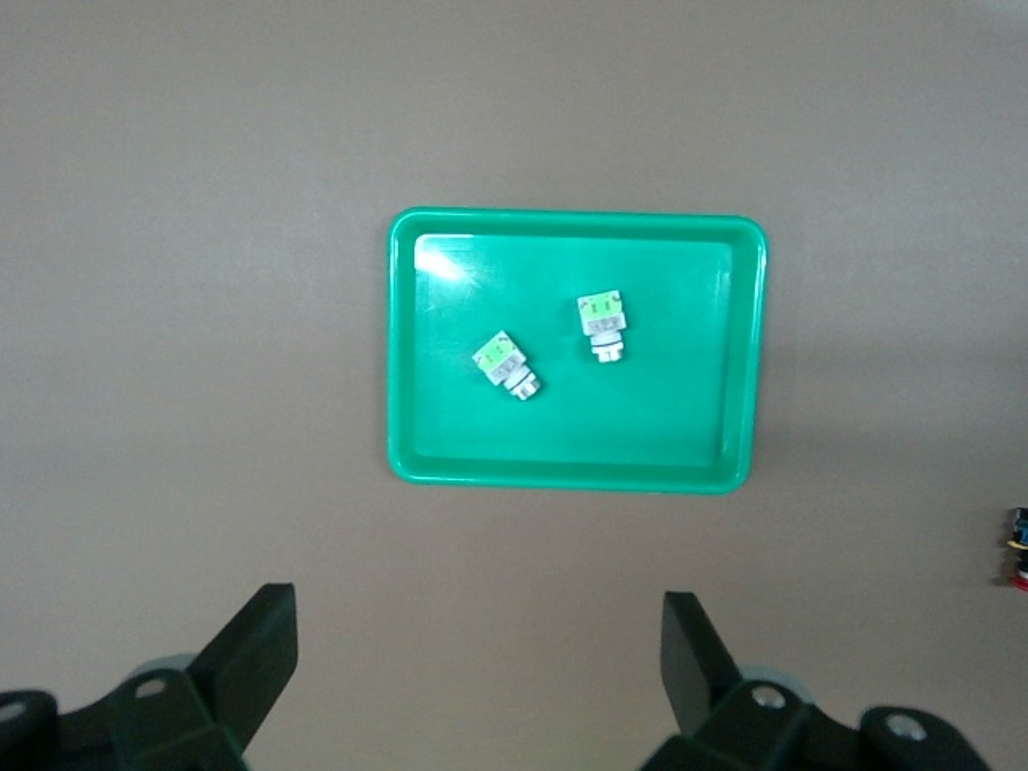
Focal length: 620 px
the green tray est. width (millimetres): 337
